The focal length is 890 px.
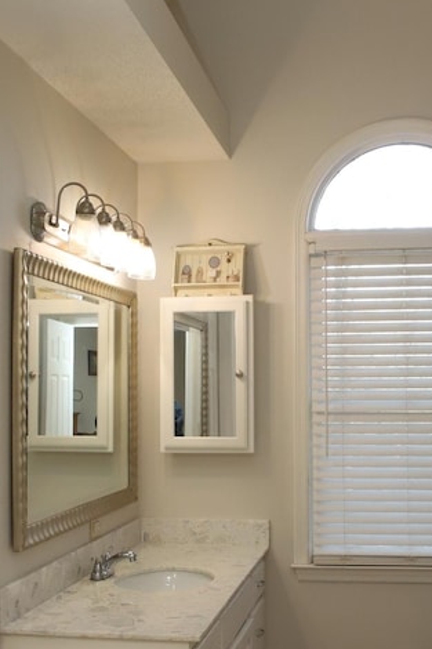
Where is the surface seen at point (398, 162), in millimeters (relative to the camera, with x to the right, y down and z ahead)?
(797, -705, 3894)

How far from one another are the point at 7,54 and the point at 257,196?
1506 millimetres

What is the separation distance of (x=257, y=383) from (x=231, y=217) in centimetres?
74

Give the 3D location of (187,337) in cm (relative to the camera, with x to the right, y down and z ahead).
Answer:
(-12, 6, 381)

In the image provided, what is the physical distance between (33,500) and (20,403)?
314 millimetres

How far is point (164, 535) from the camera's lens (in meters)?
3.85

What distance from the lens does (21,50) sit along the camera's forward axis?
8.89ft

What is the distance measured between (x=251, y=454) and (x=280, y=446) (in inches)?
5.2

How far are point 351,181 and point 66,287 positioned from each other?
4.83 ft

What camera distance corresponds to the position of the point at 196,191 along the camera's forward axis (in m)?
4.00

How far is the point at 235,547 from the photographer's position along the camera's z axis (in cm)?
378

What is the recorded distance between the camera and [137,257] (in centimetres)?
347

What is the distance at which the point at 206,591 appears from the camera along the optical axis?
116 inches

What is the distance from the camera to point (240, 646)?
3.14 m

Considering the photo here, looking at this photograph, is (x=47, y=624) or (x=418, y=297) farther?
(x=418, y=297)

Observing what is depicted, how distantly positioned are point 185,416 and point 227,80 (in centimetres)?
149

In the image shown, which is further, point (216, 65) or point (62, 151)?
point (216, 65)

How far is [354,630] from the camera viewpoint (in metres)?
3.74

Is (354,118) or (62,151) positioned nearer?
(62,151)

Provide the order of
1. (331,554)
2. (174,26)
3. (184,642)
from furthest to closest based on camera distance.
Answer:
(331,554), (174,26), (184,642)

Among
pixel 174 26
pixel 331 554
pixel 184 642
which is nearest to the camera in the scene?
pixel 184 642

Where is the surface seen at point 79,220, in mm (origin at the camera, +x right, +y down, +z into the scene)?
(-476, -362, 3162)

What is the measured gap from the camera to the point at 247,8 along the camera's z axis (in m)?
4.02
